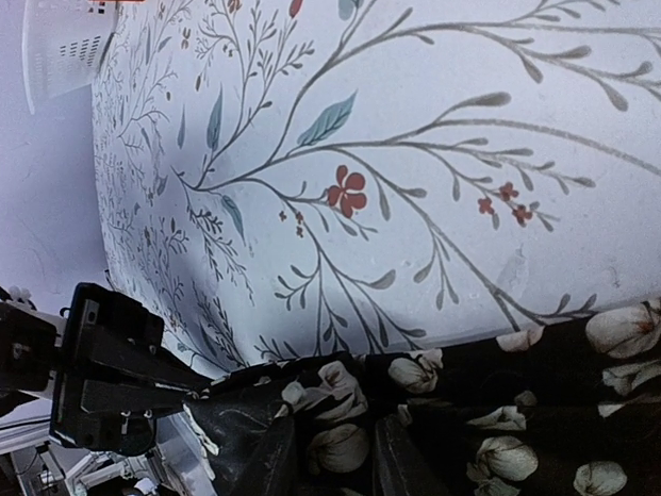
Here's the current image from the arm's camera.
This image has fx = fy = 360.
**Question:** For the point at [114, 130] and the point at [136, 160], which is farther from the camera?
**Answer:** point at [114, 130]

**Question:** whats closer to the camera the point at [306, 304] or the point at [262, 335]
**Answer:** point at [306, 304]

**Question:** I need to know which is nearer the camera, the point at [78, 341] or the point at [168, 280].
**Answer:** point at [78, 341]

